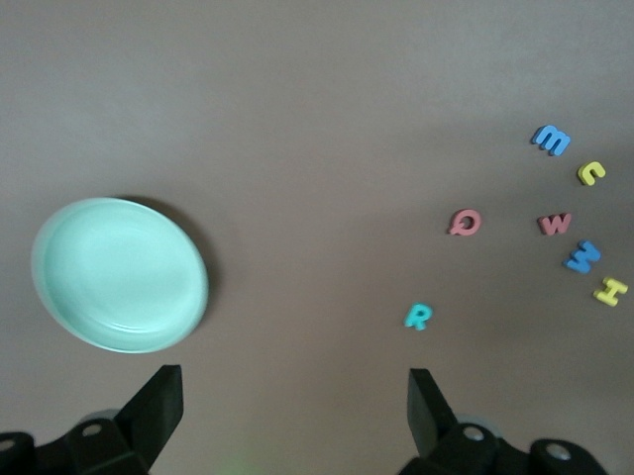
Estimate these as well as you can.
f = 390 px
To sit at the horizontal centre of the frame, the green plate @ (120, 276) should move right.
Which way the red W-shaped letter moves to reach the green plate @ (120, 276), left or right in the image: left.
Gripper direction (vertical, image) to get away from the red W-shaped letter: down.
